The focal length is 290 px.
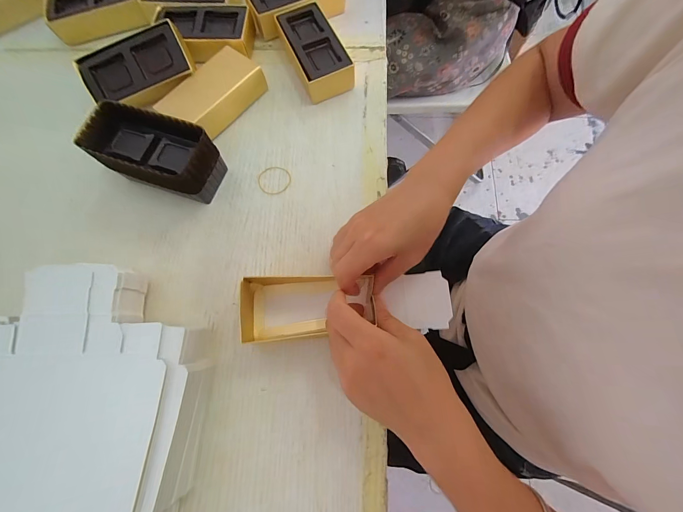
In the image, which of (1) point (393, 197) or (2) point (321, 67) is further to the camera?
(2) point (321, 67)

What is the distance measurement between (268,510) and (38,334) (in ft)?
0.762

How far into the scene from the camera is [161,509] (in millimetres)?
216

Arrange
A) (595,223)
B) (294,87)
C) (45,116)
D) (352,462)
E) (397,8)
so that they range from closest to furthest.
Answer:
1. (595,223)
2. (352,462)
3. (294,87)
4. (45,116)
5. (397,8)

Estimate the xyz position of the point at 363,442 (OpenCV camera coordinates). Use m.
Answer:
(0.019, 0.156, 0.246)

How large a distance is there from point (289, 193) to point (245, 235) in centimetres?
6.4

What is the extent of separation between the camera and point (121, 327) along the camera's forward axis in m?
0.237

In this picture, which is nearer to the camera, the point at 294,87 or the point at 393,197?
the point at 393,197

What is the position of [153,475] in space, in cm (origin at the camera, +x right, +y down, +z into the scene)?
(-12.8, 14.9, 20.1)

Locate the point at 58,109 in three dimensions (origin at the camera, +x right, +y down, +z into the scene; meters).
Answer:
(-0.394, -0.203, 0.411)

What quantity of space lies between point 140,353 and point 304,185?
0.212 m

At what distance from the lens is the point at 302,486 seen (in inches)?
9.45

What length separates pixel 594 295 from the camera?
0.187 m

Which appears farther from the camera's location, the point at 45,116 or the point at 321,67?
the point at 45,116

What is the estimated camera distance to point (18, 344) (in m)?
0.234

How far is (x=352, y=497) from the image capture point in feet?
0.770

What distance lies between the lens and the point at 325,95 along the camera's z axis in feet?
1.125

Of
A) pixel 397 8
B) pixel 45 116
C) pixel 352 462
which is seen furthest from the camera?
pixel 397 8

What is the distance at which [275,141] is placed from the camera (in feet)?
1.101

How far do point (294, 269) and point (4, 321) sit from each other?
23.7cm

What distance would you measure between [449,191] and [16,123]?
582mm

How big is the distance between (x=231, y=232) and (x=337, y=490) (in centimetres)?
25.1

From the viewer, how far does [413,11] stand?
609mm
